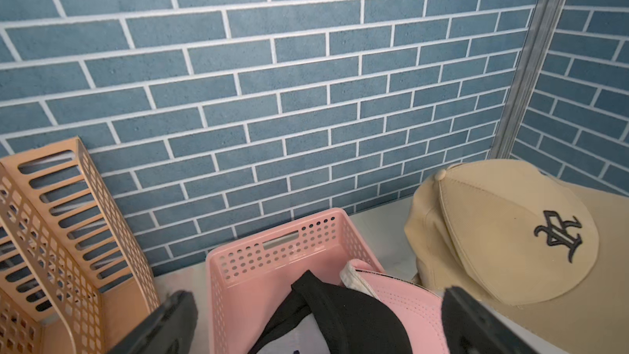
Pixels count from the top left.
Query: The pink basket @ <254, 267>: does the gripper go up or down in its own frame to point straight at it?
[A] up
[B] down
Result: B
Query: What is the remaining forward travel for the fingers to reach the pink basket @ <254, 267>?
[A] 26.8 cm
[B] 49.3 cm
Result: A
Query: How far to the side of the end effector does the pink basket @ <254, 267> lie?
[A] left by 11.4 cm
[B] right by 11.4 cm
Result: A
